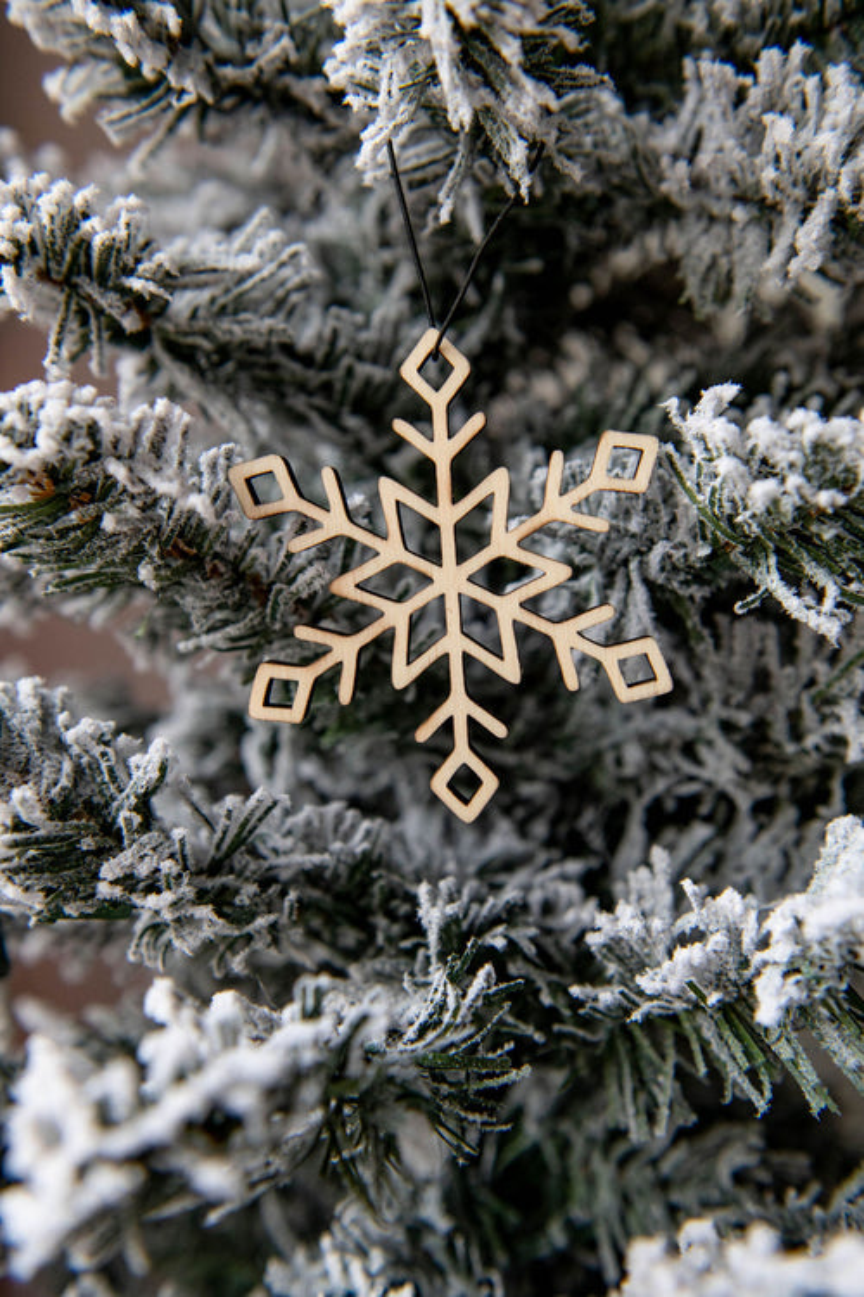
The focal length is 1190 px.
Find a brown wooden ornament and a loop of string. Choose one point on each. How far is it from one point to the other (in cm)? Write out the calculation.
Brown wooden ornament: pixel (450, 577), depth ≈ 21.8 cm
Loop of string: pixel (476, 254), depth ≈ 23.0 cm
Gap in the image plane ≈ 6.3 cm
Depth gap = 23.0 − 21.8 = 1.2 cm
Straight-line distance = √(gap in the image plane² + depth gap²) = √(6.3² + 1.2²) = 6.4 cm
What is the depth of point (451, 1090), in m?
0.195
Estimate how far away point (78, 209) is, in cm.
19.8
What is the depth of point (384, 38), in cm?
18.9
